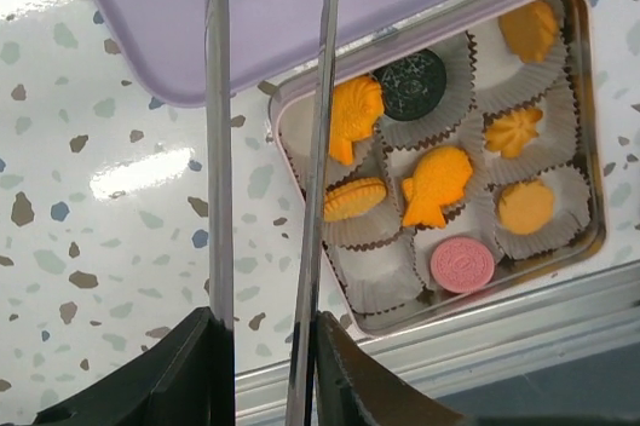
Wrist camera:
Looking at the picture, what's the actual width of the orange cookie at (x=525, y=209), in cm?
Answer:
4.1 cm
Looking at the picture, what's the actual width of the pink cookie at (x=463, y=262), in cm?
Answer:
4.4 cm
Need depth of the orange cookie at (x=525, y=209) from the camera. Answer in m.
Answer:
0.338 m
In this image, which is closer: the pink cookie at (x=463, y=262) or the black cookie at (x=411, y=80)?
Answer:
the black cookie
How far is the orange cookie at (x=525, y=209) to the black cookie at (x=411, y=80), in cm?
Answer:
13.0 cm
